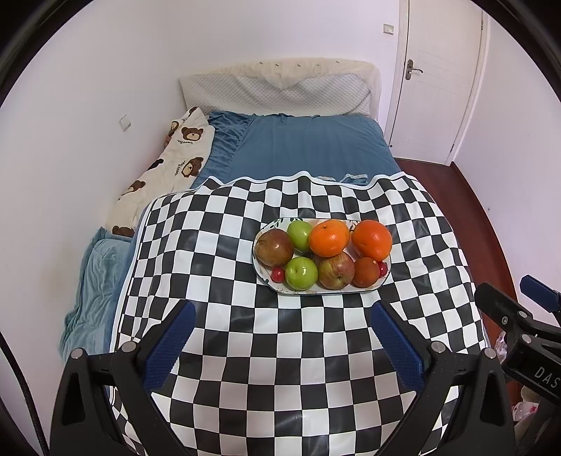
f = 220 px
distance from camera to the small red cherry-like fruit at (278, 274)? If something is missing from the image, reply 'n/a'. 36.2 centimetres
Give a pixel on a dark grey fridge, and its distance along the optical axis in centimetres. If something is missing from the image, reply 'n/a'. n/a
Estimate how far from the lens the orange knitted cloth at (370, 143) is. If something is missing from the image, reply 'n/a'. n/a
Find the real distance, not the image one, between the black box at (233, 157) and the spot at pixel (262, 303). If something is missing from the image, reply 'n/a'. n/a
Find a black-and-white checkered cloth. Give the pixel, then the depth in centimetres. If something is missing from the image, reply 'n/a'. (224, 351), 29.5 centimetres
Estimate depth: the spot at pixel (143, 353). 6.2 centimetres
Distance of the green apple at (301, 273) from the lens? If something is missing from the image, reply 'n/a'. 33.7 centimetres
